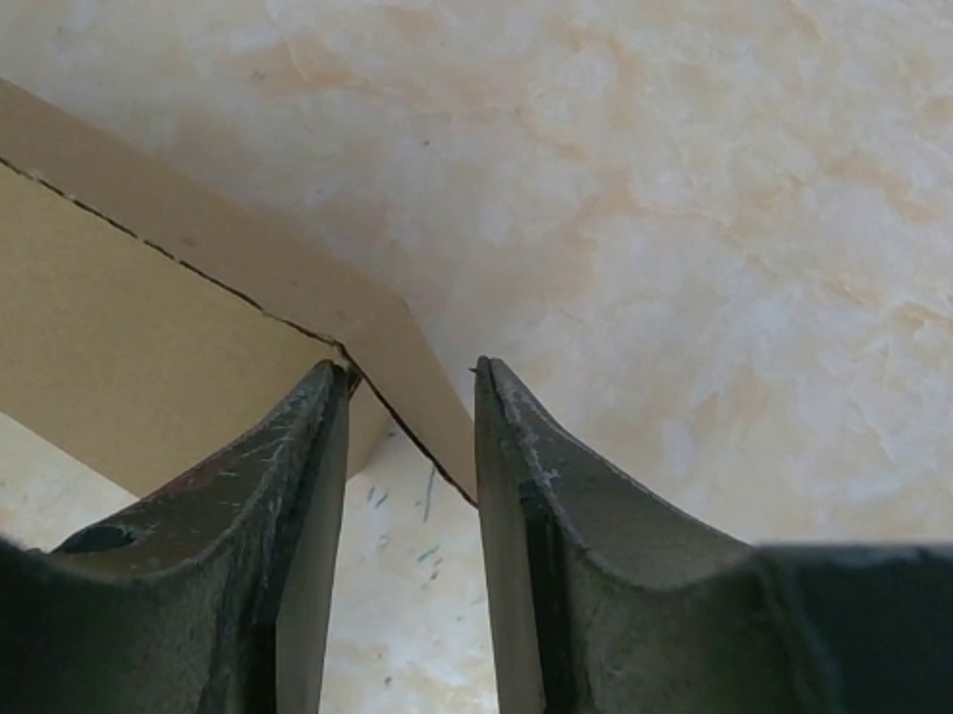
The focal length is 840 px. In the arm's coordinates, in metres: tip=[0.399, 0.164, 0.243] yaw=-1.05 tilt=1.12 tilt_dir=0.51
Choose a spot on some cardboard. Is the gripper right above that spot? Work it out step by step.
Cardboard: at (128, 313)
Where the gripper would land: (407, 438)
Offset right in the picture: about -0.060 m
Offset up in the picture: about 0.017 m
Picture right, in the arm's axes = (cos(yaw), sin(yaw)) = (cos(-1.05), sin(-1.05)) = (0.498, -0.867)
Picture up, in the arm's axes = (-sin(yaw), cos(yaw)) = (0.867, 0.498)
Move = offset right * picture right + offset up * picture up = -0.060 * (0.498, -0.867) + 0.017 * (0.867, 0.498) = (-0.015, 0.060) m
Goal = tip + move = (0.399, 0.164) + (-0.015, 0.060) = (0.384, 0.224) m
Length of the move = sqrt((-0.015)^2 + 0.060^2) = 0.062 m
Lined up (within 0.02 m)? 0.062 >= 0.02, so no
